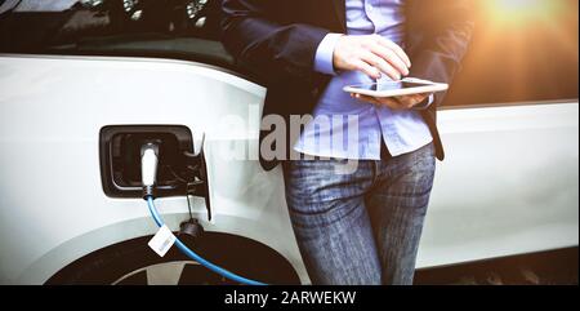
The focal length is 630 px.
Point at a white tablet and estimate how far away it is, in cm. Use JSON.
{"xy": [397, 88], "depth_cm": 129.6}
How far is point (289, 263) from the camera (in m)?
1.552
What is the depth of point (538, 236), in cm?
173.8
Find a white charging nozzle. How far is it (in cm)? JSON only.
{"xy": [148, 168], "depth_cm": 136.9}
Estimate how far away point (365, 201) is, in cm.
140.2
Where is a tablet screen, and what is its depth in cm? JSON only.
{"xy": [391, 85], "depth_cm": 129.6}
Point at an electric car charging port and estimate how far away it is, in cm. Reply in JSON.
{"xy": [169, 160], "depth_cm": 141.3}
